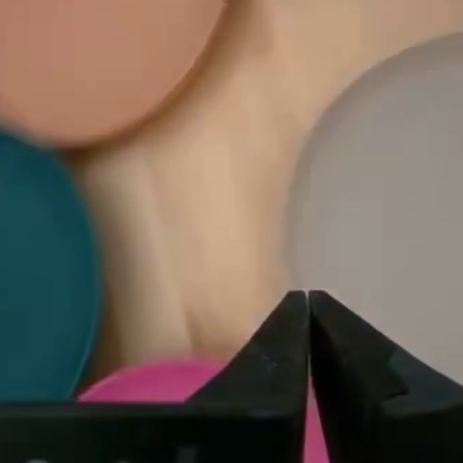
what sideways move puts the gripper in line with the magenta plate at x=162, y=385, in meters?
left: 0.065
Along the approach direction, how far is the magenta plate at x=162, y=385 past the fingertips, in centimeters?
9.1
